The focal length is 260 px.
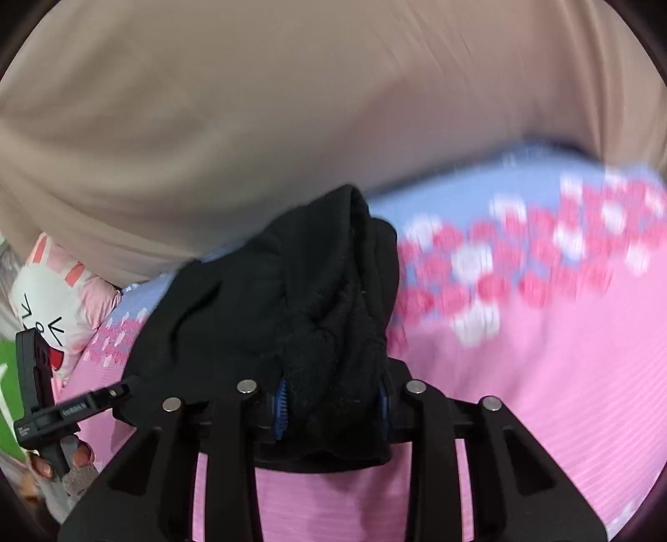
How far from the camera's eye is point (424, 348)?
0.559 ft

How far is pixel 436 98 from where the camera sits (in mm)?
150

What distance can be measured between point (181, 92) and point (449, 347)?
270mm

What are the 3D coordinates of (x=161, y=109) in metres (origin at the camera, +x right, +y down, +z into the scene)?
(-0.134, -0.129, 0.137)

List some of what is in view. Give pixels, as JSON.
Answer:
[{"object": "pants", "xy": [267, 308]}, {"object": "rabbit pillow", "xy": [50, 300]}]

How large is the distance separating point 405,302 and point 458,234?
87 mm

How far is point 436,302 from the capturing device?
19.0cm

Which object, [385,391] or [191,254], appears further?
[191,254]

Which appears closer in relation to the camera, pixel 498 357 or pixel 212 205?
pixel 498 357

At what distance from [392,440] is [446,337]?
120mm

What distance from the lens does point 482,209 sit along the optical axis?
223 mm

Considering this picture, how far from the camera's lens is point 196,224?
26.8 centimetres

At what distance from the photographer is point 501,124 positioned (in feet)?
0.569

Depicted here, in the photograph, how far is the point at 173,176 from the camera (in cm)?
19.7

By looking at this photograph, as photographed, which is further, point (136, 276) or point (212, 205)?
point (136, 276)

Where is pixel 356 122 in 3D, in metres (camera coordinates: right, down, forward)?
(0.019, -0.112, 0.168)

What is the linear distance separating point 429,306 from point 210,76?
23.9 cm

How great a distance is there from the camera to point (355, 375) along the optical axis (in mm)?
91
